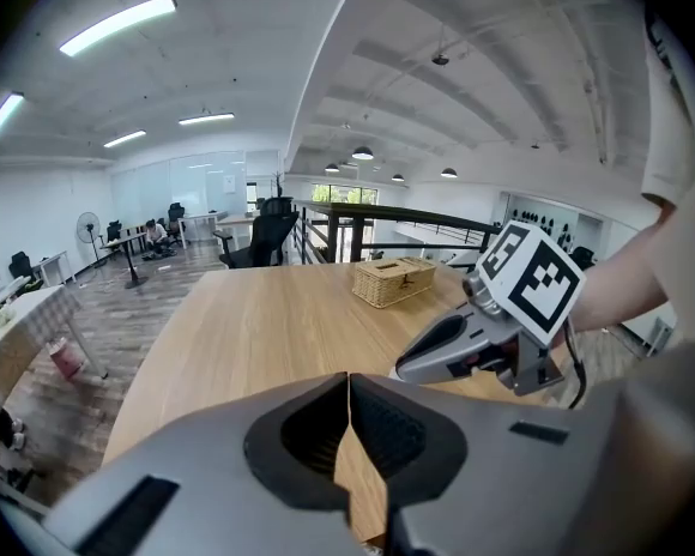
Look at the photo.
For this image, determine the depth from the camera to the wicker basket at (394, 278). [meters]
0.51 metres
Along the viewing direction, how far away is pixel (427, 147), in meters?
5.31 metres
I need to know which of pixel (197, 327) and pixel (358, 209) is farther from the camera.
pixel (358, 209)
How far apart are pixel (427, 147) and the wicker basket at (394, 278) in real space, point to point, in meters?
7.15 metres
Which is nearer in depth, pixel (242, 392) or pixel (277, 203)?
pixel (242, 392)
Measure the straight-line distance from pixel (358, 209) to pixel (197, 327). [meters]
0.96 metres
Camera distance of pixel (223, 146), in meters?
3.84 metres
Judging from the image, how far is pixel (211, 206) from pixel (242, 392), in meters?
6.10 metres
